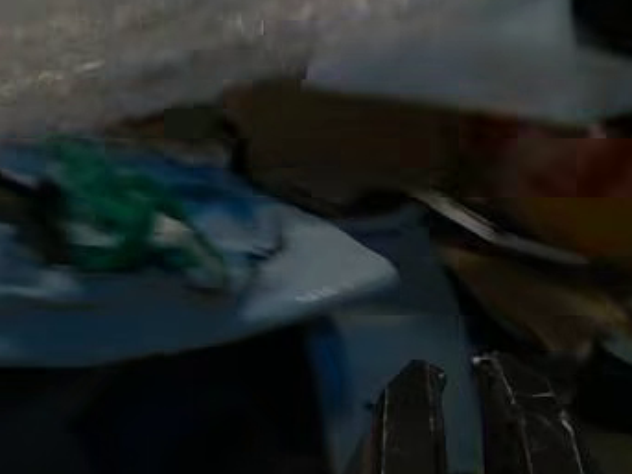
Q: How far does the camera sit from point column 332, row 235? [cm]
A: 20.1 centimeters.
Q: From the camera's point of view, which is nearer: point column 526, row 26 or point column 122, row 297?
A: Point column 122, row 297.
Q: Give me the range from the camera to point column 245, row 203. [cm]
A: 19.5 centimeters.
